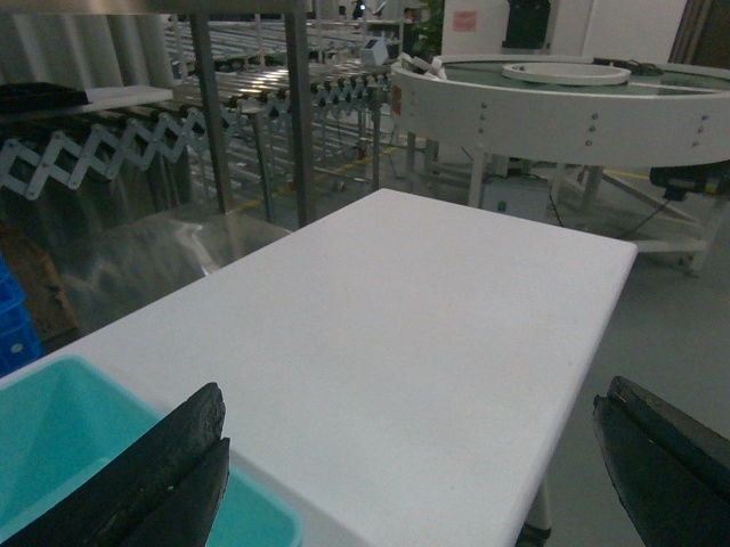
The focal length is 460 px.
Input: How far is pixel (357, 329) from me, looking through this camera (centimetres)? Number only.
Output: 54.9
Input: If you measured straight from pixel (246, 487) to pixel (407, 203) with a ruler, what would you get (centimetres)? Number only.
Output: 70.8
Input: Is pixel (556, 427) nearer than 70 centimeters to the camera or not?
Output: Yes
